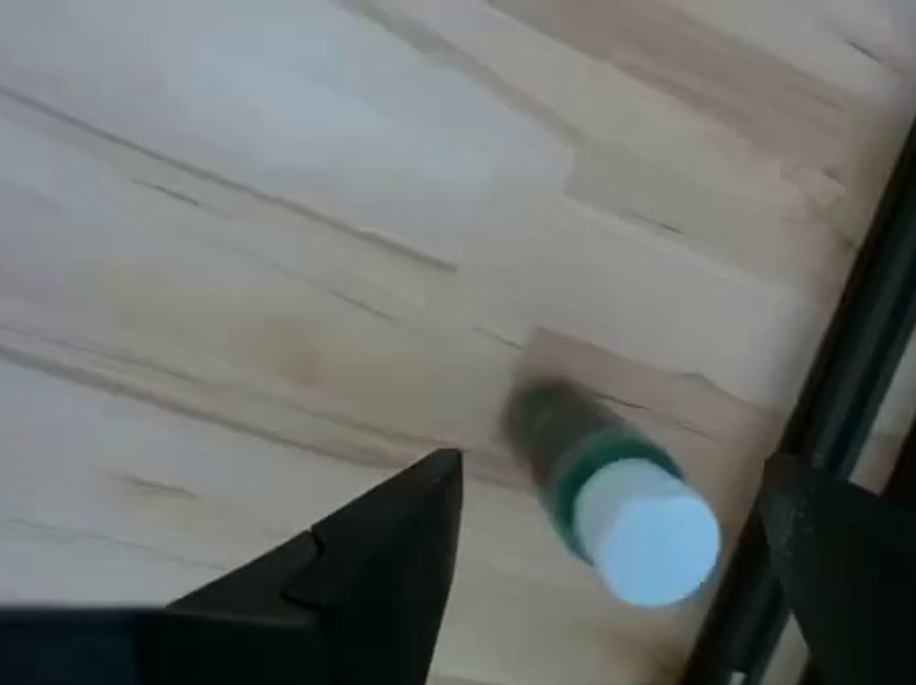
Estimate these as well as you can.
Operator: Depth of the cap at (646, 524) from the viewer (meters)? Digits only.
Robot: 0.137
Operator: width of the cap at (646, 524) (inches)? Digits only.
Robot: 1.3
